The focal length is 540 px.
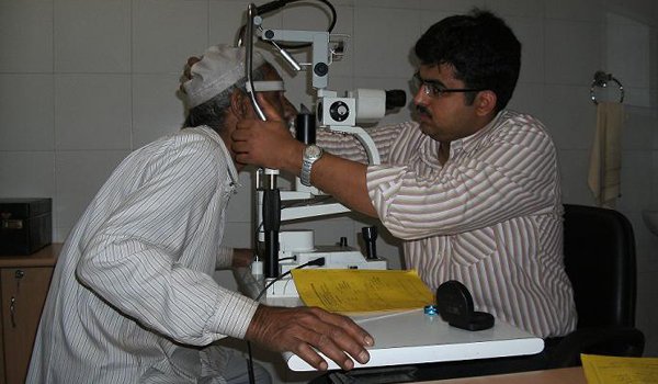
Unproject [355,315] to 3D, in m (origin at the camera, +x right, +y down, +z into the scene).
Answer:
(0.05, 0.24, 1.05)

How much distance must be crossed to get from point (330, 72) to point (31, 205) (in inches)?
55.1

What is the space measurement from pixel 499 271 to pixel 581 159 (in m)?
1.80

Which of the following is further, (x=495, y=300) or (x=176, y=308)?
(x=495, y=300)

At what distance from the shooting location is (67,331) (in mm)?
1165

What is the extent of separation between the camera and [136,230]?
3.26ft

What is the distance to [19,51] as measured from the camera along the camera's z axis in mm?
2328

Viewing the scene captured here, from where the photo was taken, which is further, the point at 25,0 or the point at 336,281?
the point at 25,0

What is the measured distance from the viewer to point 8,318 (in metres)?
2.01

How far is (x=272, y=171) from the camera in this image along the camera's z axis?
128 centimetres

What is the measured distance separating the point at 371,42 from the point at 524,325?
1.65m

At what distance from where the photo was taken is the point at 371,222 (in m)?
2.58

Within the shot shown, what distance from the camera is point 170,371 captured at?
4.09 feet

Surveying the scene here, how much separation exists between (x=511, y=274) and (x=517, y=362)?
282 millimetres

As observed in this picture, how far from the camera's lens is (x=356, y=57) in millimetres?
2570

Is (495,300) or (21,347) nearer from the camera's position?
(495,300)

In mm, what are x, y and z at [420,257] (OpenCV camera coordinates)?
(260, 186, 1524)

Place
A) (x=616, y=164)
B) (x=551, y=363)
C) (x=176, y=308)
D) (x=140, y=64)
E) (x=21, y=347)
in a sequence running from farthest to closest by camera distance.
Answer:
(x=616, y=164)
(x=140, y=64)
(x=21, y=347)
(x=551, y=363)
(x=176, y=308)

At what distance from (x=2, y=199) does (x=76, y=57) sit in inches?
26.7

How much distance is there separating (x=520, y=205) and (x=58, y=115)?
200 cm

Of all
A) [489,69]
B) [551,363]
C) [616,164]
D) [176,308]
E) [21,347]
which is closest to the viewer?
[176,308]

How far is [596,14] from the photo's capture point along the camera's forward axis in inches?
112

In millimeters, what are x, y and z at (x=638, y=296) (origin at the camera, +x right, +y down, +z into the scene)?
(1665, 563, 2881)
